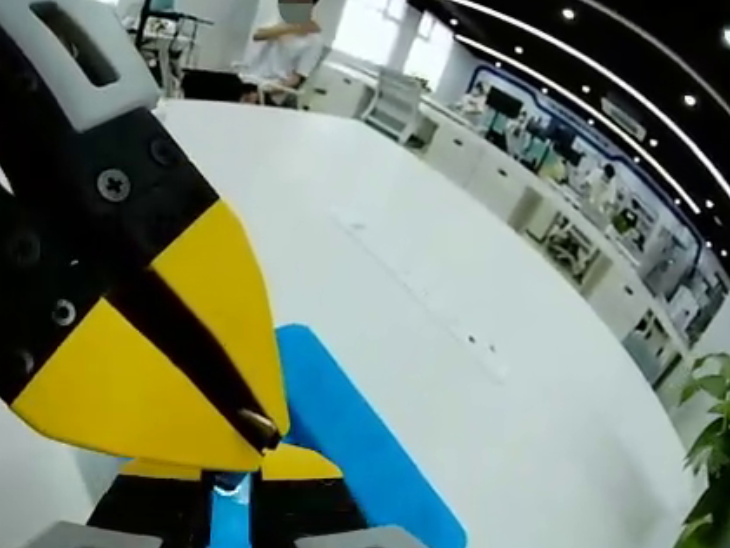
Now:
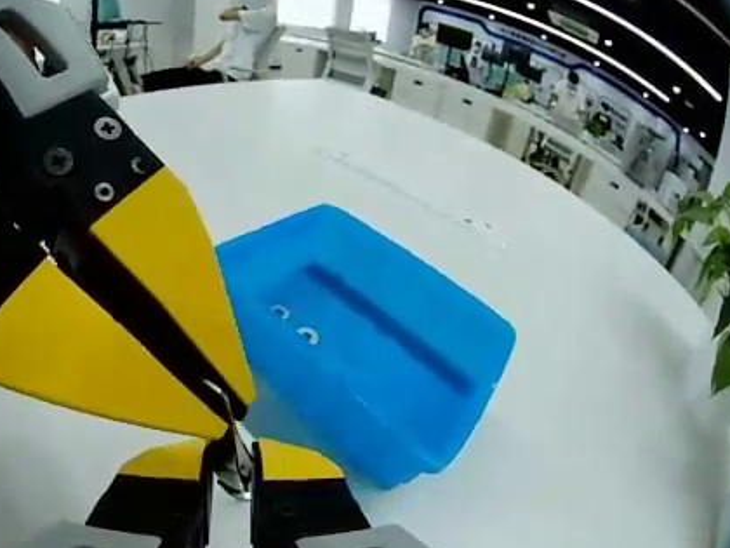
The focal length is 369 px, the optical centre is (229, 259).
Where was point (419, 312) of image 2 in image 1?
[374, 478]
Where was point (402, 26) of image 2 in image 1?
[455, 81]
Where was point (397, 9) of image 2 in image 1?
[453, 62]
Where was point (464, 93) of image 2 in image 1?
[501, 162]
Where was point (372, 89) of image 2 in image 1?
[410, 138]
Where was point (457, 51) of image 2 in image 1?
[504, 117]
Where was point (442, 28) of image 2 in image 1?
[493, 91]
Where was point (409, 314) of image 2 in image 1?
[362, 475]
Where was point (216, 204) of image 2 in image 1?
hidden
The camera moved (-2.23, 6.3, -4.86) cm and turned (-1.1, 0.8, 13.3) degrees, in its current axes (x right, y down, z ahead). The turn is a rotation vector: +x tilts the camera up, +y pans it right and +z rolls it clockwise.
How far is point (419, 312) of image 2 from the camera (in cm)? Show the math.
In image 1: (374, 478)
Lens distortion: too large to triangulate
Depth ≈ 22.2 cm
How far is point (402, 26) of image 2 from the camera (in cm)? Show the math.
In image 1: (455, 81)
Lens distortion: too large to triangulate
Depth ≈ 455.7 cm
